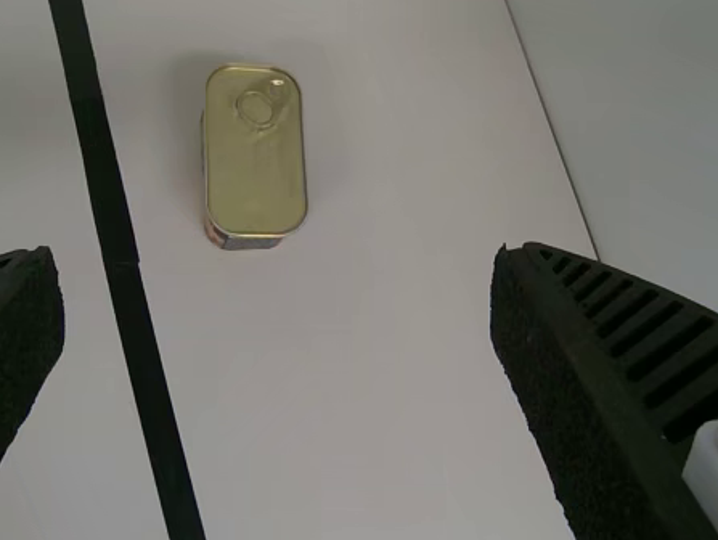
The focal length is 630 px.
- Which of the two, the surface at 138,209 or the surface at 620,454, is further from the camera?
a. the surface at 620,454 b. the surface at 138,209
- b. the surface at 138,209
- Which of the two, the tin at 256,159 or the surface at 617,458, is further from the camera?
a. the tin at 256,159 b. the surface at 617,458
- a. the tin at 256,159
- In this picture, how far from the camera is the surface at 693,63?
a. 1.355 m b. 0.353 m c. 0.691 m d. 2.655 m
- b. 0.353 m
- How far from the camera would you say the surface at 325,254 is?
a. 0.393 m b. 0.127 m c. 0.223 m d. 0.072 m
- a. 0.393 m
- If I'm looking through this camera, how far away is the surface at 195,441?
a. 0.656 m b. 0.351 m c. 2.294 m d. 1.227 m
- b. 0.351 m
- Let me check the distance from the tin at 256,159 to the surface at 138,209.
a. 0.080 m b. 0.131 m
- a. 0.080 m
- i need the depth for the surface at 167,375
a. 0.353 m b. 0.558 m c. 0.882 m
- a. 0.353 m
